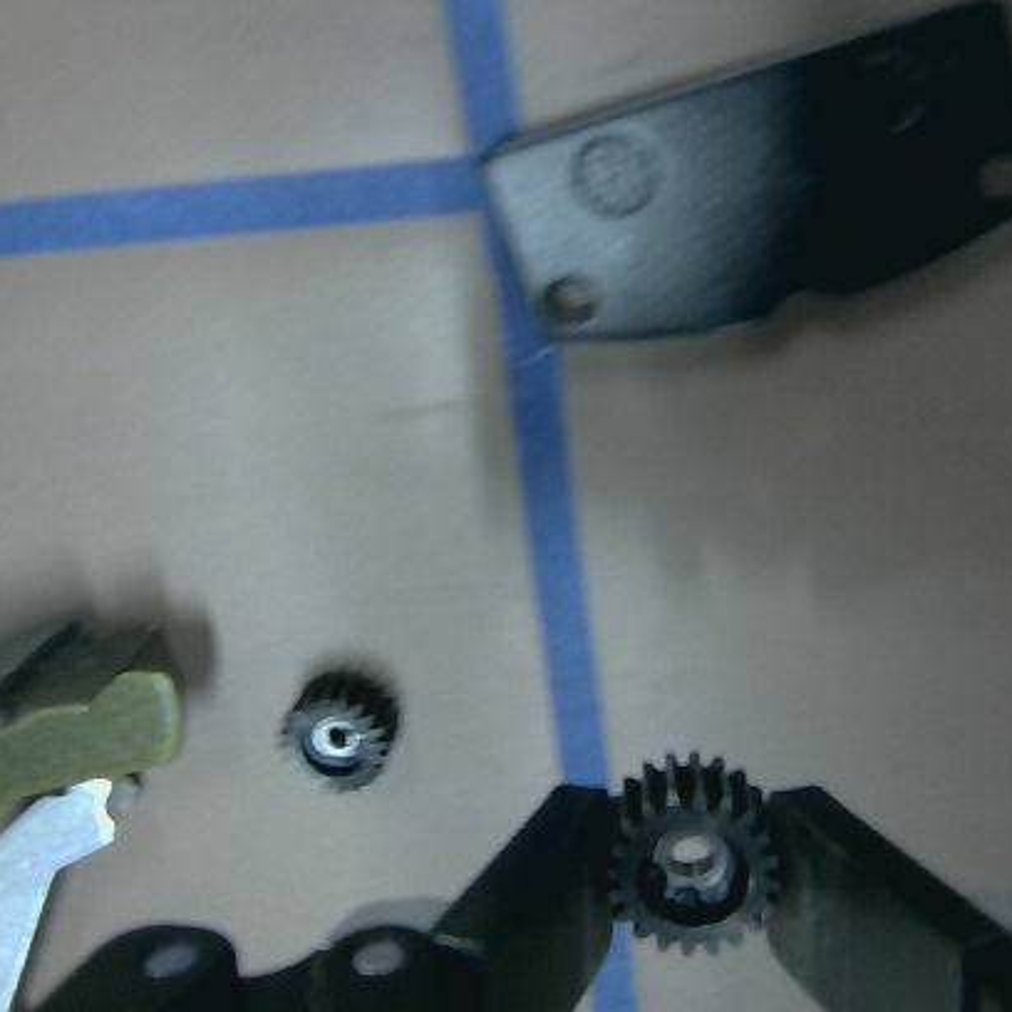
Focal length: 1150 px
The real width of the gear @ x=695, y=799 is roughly 0.8 in.
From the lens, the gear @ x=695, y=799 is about 5.7 in away.
